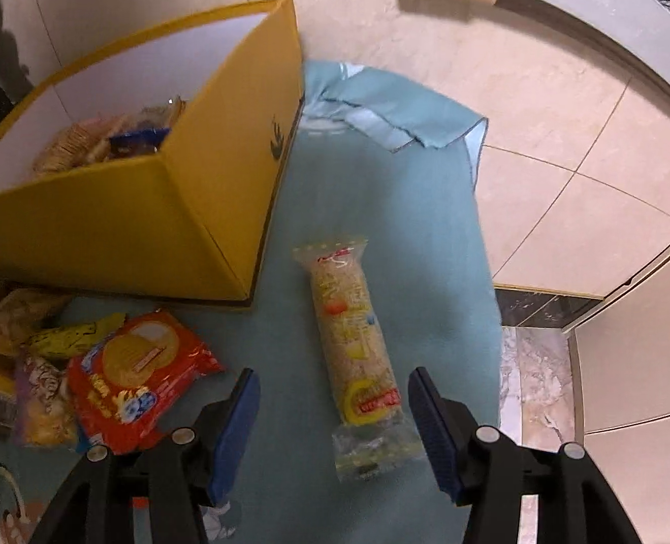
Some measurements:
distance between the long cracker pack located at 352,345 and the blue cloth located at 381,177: 14.3 centimeters
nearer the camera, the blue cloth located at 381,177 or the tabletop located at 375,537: The tabletop
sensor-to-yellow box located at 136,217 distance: 9.6 centimeters
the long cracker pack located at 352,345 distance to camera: 14.8 centimeters
